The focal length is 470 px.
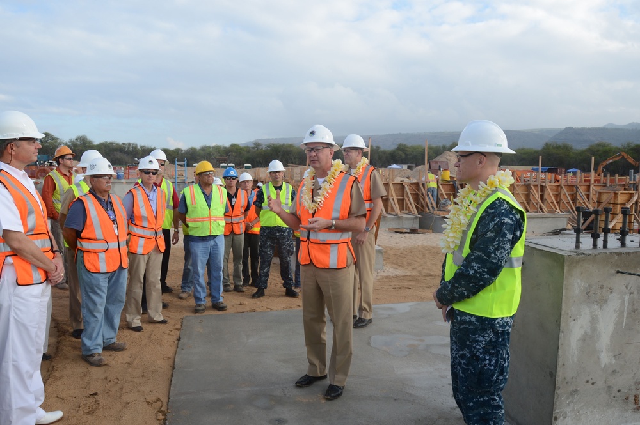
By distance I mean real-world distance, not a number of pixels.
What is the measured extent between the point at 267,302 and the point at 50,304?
3.10 m

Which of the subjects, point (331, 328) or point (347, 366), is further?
point (331, 328)

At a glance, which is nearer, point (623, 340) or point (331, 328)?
point (623, 340)

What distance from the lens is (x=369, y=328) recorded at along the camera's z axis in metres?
5.50

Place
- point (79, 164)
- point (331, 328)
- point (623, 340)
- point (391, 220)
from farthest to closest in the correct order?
point (391, 220), point (79, 164), point (331, 328), point (623, 340)

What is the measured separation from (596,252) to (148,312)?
4968 mm

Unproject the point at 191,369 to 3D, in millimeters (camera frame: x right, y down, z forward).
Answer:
(-1188, 1458, 4391)

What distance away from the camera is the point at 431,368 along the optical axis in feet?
14.3

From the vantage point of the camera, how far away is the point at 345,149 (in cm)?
598

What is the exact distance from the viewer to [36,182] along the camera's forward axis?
14.2 meters

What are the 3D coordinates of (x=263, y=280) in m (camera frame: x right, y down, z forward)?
(-0.90, 1.09, 7.57)

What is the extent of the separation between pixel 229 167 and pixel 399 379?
5.13 m

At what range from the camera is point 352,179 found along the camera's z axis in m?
4.02

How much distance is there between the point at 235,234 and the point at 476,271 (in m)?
6.10

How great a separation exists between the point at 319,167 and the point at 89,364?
9.82ft

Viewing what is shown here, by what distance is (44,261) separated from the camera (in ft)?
10.6

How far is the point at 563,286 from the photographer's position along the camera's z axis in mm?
2928

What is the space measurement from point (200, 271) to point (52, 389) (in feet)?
8.39

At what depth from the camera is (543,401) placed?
3.09m

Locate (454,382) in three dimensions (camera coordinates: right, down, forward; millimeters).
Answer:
(799, 1015, 2826)

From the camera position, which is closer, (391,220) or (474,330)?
(474,330)

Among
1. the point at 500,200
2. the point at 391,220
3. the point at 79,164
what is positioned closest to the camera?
the point at 500,200

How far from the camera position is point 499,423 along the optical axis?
2.63 meters
